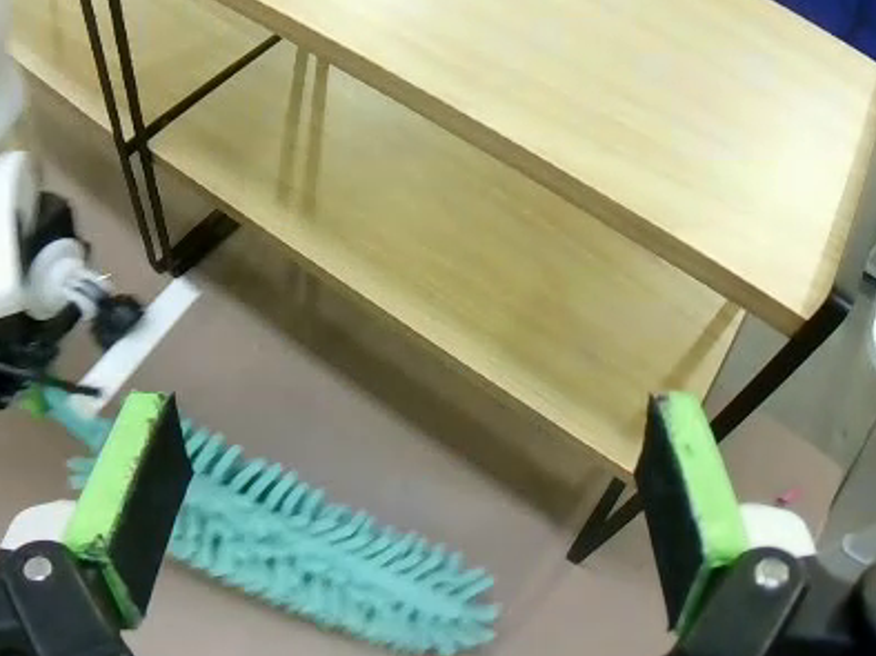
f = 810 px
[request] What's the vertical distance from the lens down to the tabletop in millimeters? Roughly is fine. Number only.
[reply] 570
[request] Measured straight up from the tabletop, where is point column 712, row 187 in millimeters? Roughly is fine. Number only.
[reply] 338
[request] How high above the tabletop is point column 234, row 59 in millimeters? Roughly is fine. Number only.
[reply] 158
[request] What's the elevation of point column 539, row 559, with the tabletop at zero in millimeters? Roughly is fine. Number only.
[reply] 0
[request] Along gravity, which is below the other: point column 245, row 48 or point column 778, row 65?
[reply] point column 245, row 48
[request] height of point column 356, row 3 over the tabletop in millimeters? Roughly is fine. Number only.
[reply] 340
